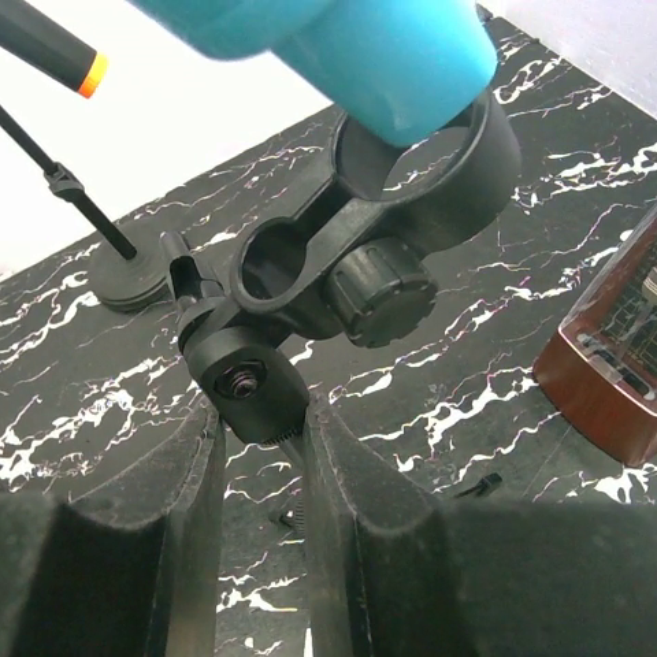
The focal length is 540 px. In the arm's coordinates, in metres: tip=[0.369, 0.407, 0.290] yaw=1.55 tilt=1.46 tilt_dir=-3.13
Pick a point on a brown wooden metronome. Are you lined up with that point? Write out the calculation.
Brown wooden metronome: at (622, 370)
Where the gripper would land if lowered vertically: (266, 405)
Error right in the picture ≈ 0.161 m
Error up in the picture ≈ 0.092 m
Picture right, in the arm's axes = (cos(yaw), sin(yaw)) = (cos(1.55), sin(1.55)) = (0.021, 1.000)
Picture up, in the arm's axes = (-sin(yaw), cos(yaw)) = (-1.000, 0.021)
Move = error right * picture right + error up * picture up = 0.161 * (0.021, 1.000) + 0.092 * (-1.000, 0.021) = (-0.089, 0.163) m
Target = tip + move = (0.369, 0.407) + (-0.089, 0.163) = (0.280, 0.570) m
Length of the move = sqrt((-0.089)^2 + 0.163^2) = 0.186 m
Lined up (within 0.02 m)? 0.186 >= 0.02, so no
